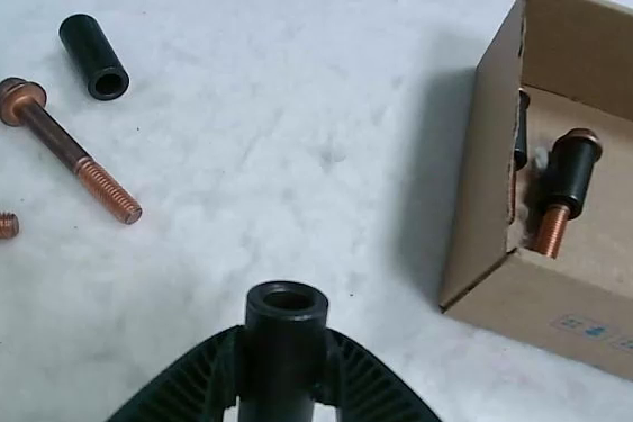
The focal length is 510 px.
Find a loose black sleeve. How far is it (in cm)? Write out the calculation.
Pixel: (93, 56)
Edges: (76, 67), (111, 46)
Apparent size = sqrt((111 - 76)^2 + (67 - 46)^2) = 41 px
True size ≈ 1.7 cm
Depth = focal length * true size / apparent size = 510 * 1.7 / 41 = 21.1 cm
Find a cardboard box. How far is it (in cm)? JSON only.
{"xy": [486, 214], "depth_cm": 18.4}
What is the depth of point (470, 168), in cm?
21.8
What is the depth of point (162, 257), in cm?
19.4
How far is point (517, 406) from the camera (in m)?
0.183
